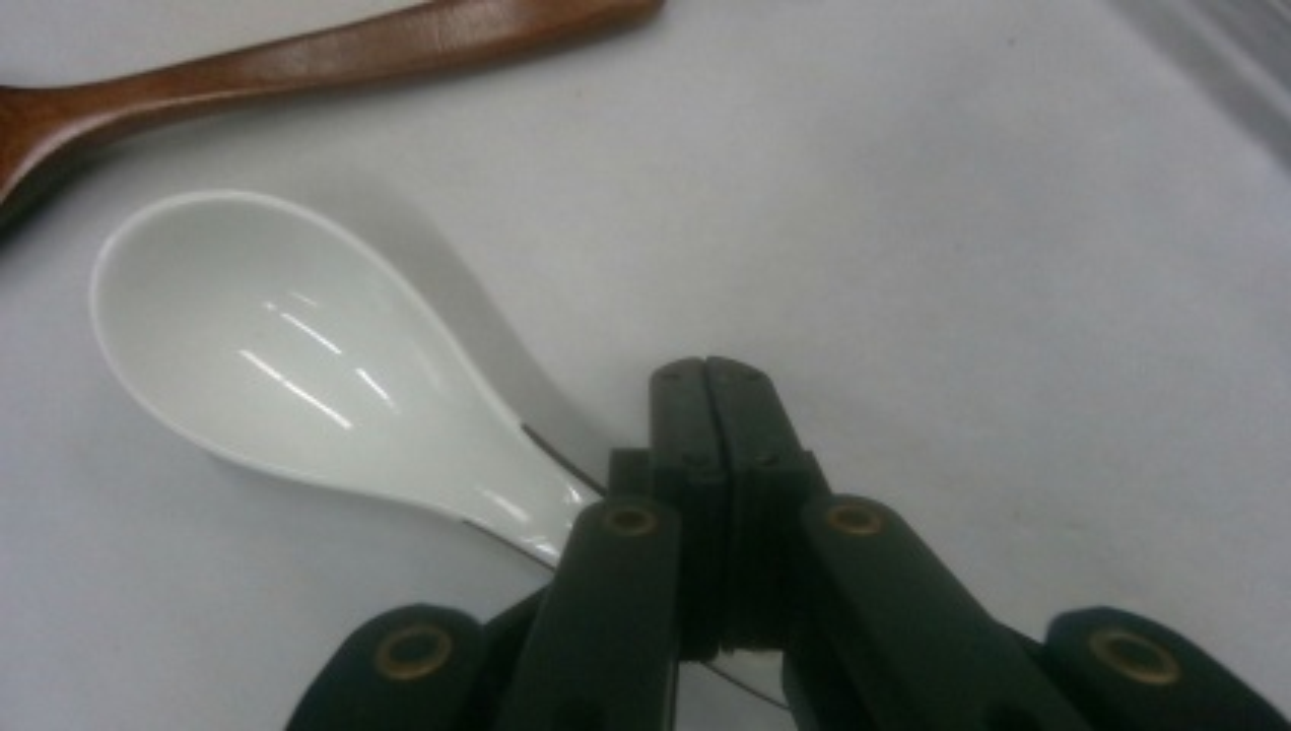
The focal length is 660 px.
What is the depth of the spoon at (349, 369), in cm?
9.3
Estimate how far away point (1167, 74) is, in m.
0.119
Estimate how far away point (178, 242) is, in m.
0.091
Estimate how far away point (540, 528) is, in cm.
9.4
